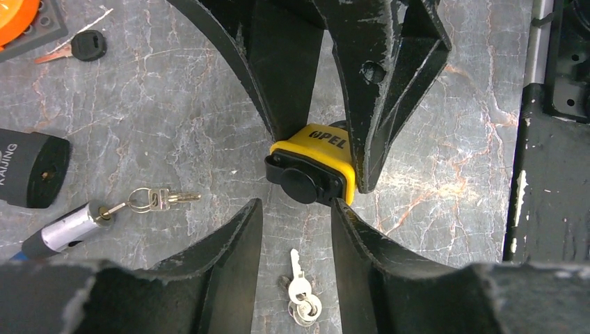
### If the centre marker had to be moved to sit on the black-headed key located at (87, 46), should the marker go right or left?
left

### Sliding a ruler held flat across the picture from its top edge downward, which of the padlock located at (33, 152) or the black-headed key located at (87, 46) does the ruler reach first?
the black-headed key

### Turning the picture 90 degrees clockwise into portrait, which half would hold the padlock, the bottom or top?
top

### Want the padlock farther from the image centre? Push it from which side, left or right?
right

